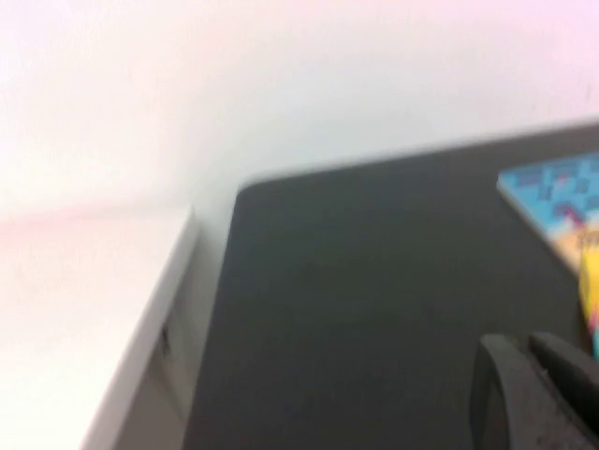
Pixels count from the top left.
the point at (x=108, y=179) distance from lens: 0.59 m
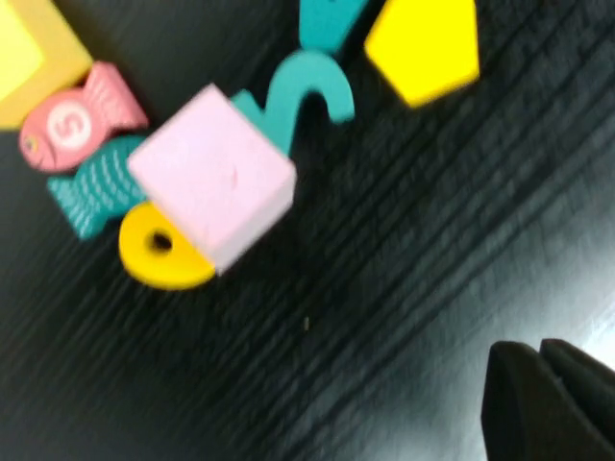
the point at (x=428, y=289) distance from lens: 0.18 m
